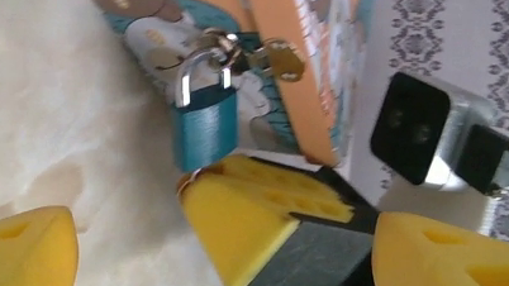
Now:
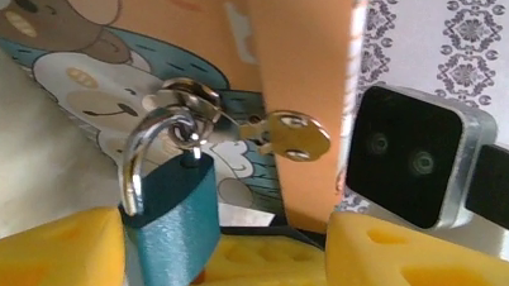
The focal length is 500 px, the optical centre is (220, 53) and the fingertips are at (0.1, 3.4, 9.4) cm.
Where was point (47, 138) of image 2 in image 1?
[132, 94]
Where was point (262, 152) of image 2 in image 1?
[268, 77]
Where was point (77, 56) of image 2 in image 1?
[152, 19]
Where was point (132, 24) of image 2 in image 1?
out of view
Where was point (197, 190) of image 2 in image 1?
[223, 102]
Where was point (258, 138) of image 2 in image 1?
[263, 64]
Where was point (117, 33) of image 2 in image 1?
out of view
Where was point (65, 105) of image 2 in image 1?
[143, 63]
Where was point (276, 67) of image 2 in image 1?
[261, 4]
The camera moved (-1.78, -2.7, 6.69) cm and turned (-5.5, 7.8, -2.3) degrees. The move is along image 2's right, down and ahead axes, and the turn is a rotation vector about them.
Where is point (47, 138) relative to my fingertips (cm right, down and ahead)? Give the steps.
Same point in image 1: (132, 94)
Lens distortion: small
Corrected for the turn = (132, 94) rotated by (5.5, -7.8, 2.3) degrees = (59, 41)
Parallax in y = 41 - 138 = -97 px
Pixels from centre = 41 - 53 = -12 px
Depth = (focal length * move down - pixels from centre * move ahead) / parallax = (500 * (-2.7) - (-12) * 6.69) / (-97) = (-1350 - (-80.28)) / (-97) = -1269.72 / (-97) = 13.1 cm
Right of the camera = (x - centre x) * depth / focal length = (47 - 220) * 13.1 / 500 = -4.5 cm
Down from the camera = (y - centre y) * depth / focal length = (138 - 53) * 13.1 / 500 = 2.2 cm
Offset = (right, down, depth) - fingertips = (-4.5, 2.2, 13.1) - (0.1, 3.4, 9.4) = (-4.6, -1.2, 3.7) cm
Between the fingers? no
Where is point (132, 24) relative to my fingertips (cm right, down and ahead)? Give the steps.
Same point in image 1: out of view, so can't triangulate
Depth ≈ 8.2 cm
Right of the camera = (x - centre x) * depth / focal length = (132 - 220) * 8.2 / 500 = -1.4 cm
Down from the camera = (y - centre y) * depth / focal length = (24 - 53) * 8.2 / 500 = -0.5 cm
Offset = (right, down, depth) - fingertips = (-1.4, -0.5, 8.2) - (0.1, 3.4, 9.4) = (-1.5, -3.9, -1.2) cm
Between the fingers? no
